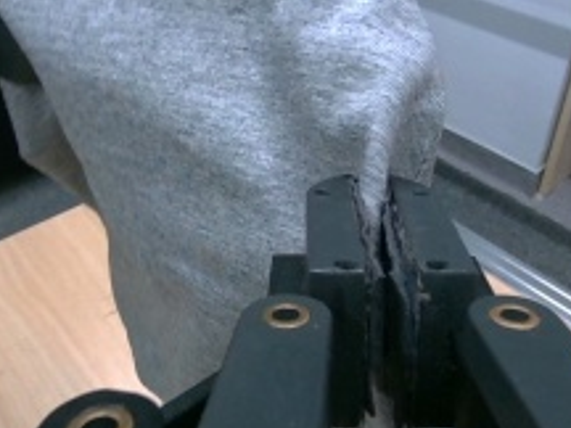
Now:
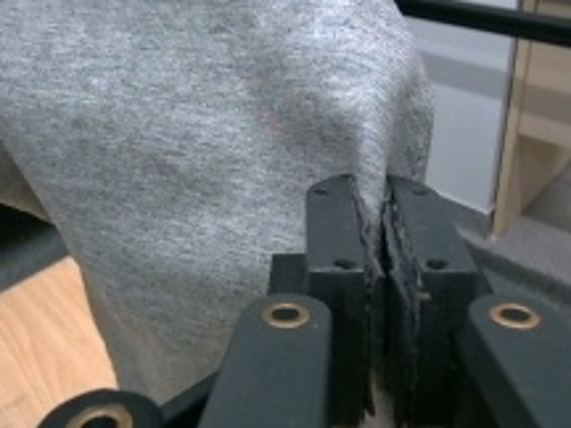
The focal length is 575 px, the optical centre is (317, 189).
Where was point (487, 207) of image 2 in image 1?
[537, 166]
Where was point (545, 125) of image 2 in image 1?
out of view
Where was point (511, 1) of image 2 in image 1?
out of view
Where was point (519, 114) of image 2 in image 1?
out of view
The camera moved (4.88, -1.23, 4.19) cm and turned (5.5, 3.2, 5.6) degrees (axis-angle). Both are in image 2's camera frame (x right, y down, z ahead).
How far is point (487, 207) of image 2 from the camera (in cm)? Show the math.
Same point in image 1: (537, 166)
Lens distortion: small
Corrected for the turn = (537, 166) rotated by (-5.5, -3.2, -5.6) degrees = (500, 202)
Shift in x = 500 - 487 = 13 px
Pixels from centre = 500 - 317 = 183 px
Depth = (focal length * move right - pixels from centre * move ahead) / shift = (575 * 4.88 - 183 * 4.19) / 13 = (2806 - 766.77) / 13 = 2039.23 / 13 = 156.9 cm
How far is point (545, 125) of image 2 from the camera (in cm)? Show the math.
Same point in image 1: out of view, so can't triangulate
Depth ≈ 138.5 cm
